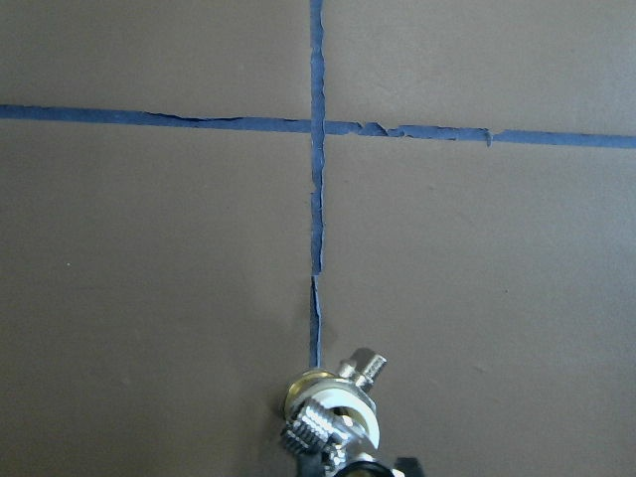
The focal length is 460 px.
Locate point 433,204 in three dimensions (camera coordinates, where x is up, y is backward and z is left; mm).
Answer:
(23, -324, -81)

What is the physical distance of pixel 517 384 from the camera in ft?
1.01

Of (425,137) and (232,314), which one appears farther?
(425,137)

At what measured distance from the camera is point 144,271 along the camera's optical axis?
0.962ft

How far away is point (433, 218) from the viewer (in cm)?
32.2

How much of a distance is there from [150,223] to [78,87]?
10.7 cm

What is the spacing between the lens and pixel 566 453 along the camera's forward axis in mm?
301

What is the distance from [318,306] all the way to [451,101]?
0.593ft

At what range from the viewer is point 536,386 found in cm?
30.8

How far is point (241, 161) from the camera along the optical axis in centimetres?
31.4

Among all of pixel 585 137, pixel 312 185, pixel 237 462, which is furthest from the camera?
pixel 585 137

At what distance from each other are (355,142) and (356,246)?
2.96 inches

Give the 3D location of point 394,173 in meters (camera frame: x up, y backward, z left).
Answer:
(0.045, -0.325, -0.053)

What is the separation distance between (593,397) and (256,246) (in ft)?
0.82

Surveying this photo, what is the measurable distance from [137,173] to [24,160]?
0.07m

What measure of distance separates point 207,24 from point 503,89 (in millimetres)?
225

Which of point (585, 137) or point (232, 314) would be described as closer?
point (232, 314)

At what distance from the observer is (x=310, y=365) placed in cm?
29.3

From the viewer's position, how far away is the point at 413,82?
341mm

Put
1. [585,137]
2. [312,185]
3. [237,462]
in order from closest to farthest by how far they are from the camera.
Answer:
1. [237,462]
2. [312,185]
3. [585,137]

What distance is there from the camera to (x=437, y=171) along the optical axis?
0.33 meters

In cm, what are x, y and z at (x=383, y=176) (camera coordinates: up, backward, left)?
(4.3, -32.4, -4.5)

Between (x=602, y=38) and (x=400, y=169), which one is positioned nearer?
(x=400, y=169)
